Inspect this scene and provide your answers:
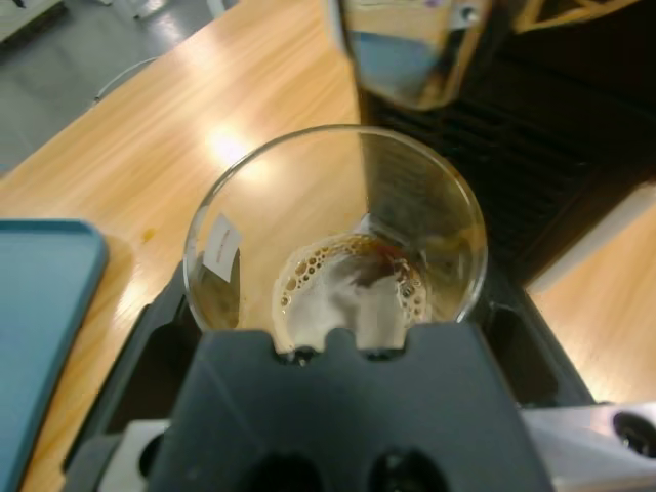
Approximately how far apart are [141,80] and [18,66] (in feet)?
9.250

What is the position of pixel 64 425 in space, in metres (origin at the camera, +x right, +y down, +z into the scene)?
(-0.161, 0.095, 0.176)

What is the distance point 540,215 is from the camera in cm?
9.6

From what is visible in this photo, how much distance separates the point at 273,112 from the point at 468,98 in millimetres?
219

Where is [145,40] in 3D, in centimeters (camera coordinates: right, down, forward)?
(-115.6, -137.0, 181.7)

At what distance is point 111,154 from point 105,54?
90.21 inches

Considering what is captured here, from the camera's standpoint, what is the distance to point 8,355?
196mm

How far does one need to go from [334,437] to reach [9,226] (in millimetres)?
340

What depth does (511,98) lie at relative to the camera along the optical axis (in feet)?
0.248

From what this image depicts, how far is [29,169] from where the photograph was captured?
0.925 feet

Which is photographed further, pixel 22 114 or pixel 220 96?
pixel 22 114

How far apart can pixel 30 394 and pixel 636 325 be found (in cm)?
34.9

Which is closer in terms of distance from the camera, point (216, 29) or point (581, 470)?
point (581, 470)

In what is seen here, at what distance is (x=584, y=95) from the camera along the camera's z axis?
6.4 cm

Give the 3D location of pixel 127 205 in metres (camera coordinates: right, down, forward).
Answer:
(-0.166, -0.048, 0.243)

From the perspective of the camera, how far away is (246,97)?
0.277 m

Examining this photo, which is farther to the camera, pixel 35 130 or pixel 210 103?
pixel 35 130

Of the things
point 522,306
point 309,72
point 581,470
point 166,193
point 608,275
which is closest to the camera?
point 581,470

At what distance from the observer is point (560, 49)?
2.41 inches

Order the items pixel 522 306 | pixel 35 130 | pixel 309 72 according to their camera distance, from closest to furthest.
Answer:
pixel 522 306, pixel 309 72, pixel 35 130

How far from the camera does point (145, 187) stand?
9.78 inches

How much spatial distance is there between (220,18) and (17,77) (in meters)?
2.667

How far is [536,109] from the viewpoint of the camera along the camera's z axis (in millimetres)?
73
